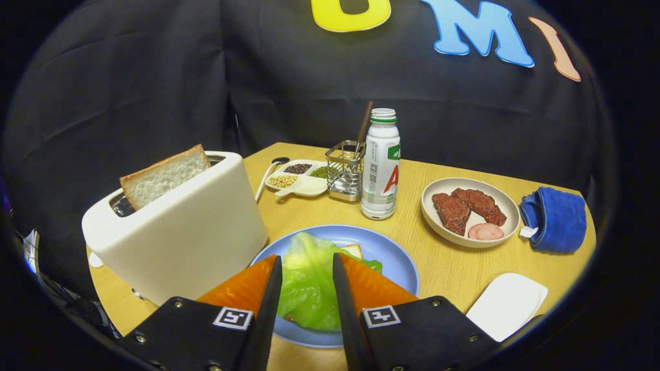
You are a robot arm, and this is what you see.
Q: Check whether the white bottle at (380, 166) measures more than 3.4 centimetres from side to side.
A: yes
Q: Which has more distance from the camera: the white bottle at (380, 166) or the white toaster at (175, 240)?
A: The white bottle is more distant.
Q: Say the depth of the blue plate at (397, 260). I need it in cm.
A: That's 22.4 centimetres.
